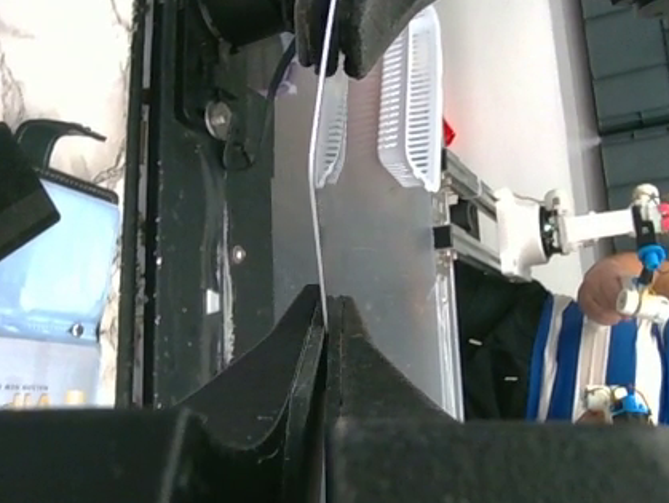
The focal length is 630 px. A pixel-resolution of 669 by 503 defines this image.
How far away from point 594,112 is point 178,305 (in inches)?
87.22

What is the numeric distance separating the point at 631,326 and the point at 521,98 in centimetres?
151.1

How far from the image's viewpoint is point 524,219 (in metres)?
1.09

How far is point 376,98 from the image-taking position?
723 millimetres

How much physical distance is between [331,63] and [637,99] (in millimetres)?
2413

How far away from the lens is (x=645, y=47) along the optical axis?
2.19m

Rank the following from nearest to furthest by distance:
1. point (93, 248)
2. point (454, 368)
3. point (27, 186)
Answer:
point (27, 186) < point (93, 248) < point (454, 368)

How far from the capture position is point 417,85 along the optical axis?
2.493ft

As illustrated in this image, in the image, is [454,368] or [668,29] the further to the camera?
[668,29]

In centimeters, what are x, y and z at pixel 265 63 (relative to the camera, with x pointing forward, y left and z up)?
(51.2, 5.6, 15.5)

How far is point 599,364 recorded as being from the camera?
39.47 inches

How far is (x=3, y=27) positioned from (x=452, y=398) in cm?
68.5

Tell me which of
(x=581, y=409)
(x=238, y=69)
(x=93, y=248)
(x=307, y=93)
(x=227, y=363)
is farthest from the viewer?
(x=581, y=409)

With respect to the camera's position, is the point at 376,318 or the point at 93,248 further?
the point at 376,318

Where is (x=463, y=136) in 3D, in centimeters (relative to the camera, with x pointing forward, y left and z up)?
(244.0, -51.0, 45.4)

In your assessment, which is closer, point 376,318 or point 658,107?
point 376,318

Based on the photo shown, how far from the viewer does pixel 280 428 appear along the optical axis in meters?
0.07

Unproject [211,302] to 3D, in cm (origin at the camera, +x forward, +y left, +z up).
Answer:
(43.2, 8.4, -3.5)

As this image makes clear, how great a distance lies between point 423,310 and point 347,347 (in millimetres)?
693

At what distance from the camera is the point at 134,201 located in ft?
1.26

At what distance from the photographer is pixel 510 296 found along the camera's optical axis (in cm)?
111.3

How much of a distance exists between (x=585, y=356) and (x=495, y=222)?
0.885ft

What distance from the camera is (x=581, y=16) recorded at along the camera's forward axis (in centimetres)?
227.9
